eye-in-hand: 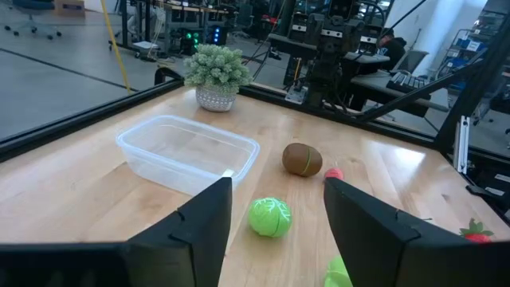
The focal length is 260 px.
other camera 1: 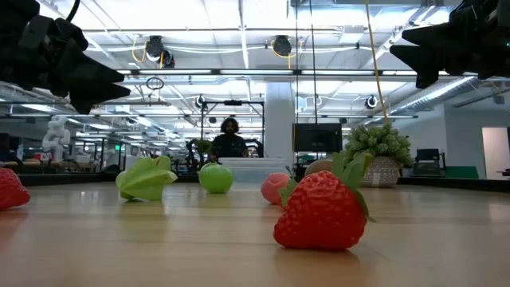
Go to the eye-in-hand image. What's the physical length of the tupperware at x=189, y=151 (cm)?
About 16.7 centimeters.

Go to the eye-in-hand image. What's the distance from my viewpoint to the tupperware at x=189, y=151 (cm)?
About 42.0 centimeters.

